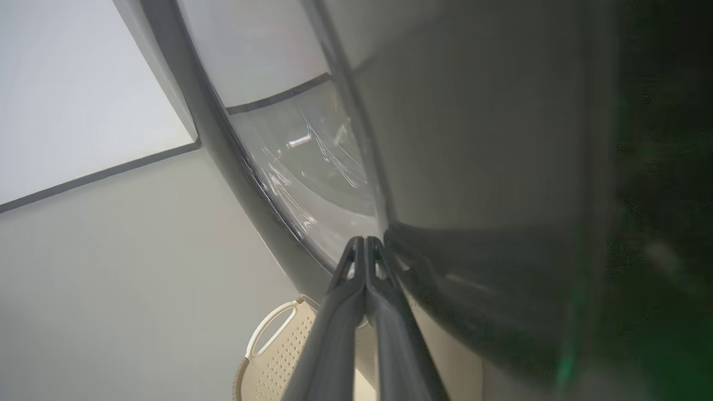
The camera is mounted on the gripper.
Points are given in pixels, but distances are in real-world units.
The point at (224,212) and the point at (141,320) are 447 mm apart.
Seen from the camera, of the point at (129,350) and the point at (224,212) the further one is the point at (224,212).
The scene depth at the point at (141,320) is 781 mm.
